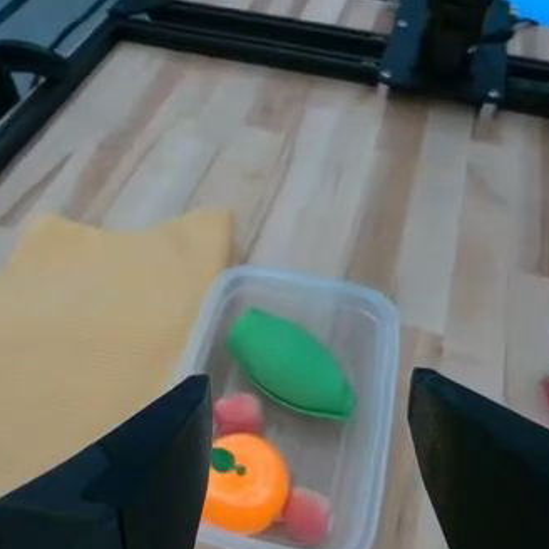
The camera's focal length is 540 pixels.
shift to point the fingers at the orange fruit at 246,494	16 mm to the left, then 133 mm down
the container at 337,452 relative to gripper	39 mm to the right, then 149 mm down, then 191 mm forward
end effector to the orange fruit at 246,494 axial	132 mm
